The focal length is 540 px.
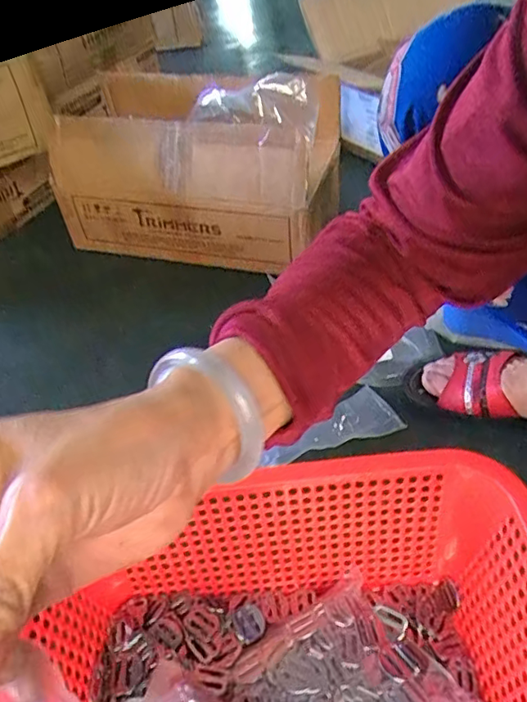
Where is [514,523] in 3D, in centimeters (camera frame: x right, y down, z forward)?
(17.6, 12.1, 38.2)

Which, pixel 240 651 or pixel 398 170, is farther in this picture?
pixel 240 651

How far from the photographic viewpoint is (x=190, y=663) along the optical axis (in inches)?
16.85

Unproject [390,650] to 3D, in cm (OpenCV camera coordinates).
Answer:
(9.9, 23.3, 42.3)

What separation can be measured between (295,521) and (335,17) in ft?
3.31

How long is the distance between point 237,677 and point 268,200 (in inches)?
23.36

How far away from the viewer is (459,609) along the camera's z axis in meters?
0.46

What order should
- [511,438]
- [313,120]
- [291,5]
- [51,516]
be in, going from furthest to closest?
1. [291,5]
2. [313,120]
3. [511,438]
4. [51,516]

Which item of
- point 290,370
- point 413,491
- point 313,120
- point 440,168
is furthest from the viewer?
point 313,120

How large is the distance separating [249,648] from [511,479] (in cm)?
24.5

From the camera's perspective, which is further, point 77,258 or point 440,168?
point 77,258

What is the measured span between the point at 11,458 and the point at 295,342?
0.14m

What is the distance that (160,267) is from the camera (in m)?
0.90

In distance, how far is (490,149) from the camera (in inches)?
10.19

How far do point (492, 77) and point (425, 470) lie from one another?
0.27m

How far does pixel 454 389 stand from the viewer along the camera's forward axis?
0.61 metres

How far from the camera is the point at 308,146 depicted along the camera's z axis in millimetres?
752

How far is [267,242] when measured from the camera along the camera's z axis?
815 millimetres

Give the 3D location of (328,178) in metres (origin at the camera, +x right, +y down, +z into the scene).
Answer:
(0.102, -0.270, 0.854)

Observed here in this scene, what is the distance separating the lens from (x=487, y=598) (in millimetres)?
415

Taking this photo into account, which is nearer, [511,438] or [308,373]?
[308,373]

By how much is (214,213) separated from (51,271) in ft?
1.11

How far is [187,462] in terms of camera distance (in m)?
0.20
